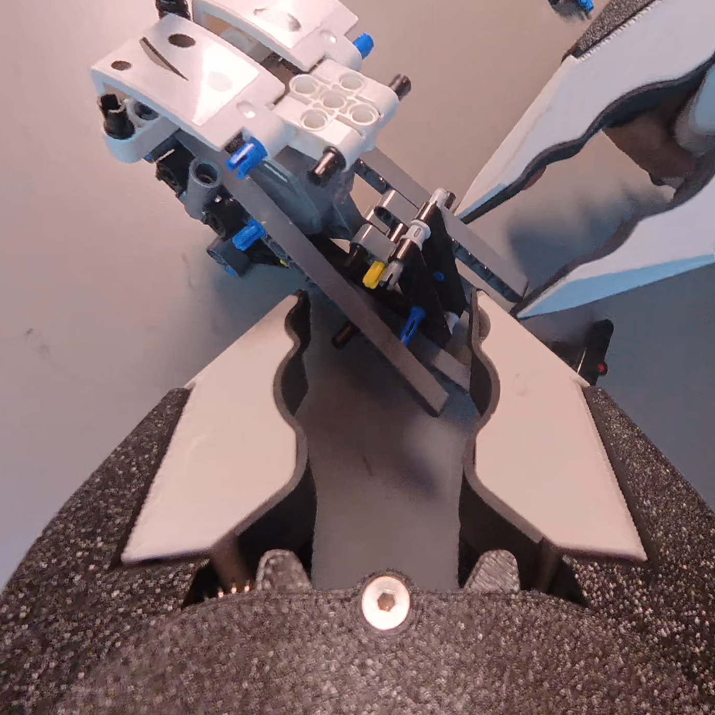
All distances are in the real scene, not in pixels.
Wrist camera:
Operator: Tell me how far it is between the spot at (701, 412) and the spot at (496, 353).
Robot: about 188 millimeters
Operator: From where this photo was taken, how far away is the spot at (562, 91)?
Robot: about 126 millimeters
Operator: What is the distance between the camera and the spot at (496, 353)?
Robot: about 101 millimeters
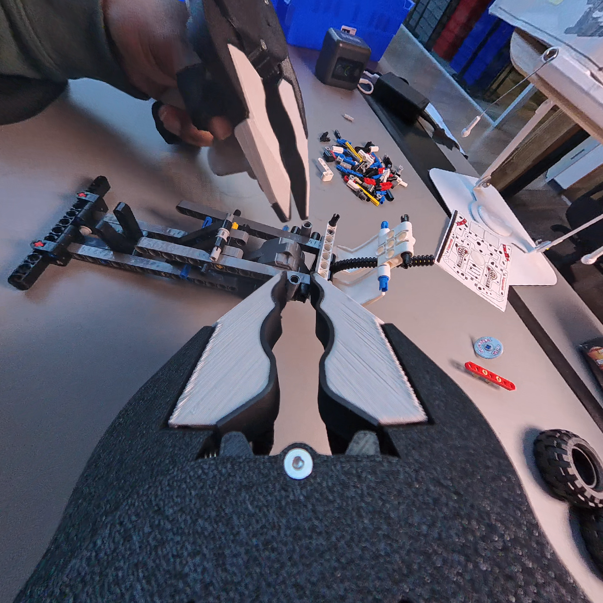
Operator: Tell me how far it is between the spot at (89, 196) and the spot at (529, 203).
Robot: about 3234 millimeters
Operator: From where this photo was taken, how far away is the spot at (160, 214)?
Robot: about 215 millimeters
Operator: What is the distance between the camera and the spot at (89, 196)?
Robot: about 177 millimeters
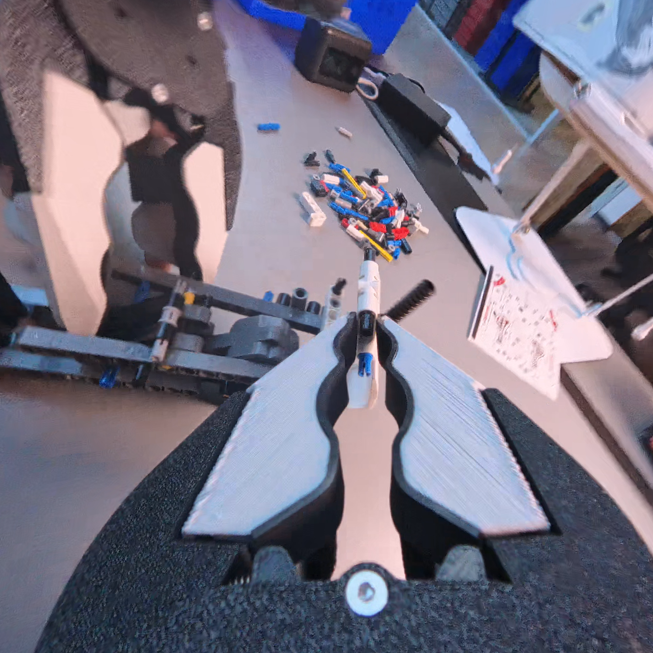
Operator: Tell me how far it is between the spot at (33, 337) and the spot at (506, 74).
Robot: about 5242 millimeters
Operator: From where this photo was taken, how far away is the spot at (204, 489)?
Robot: about 72 millimeters
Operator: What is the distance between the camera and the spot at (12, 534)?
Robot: about 149 millimeters
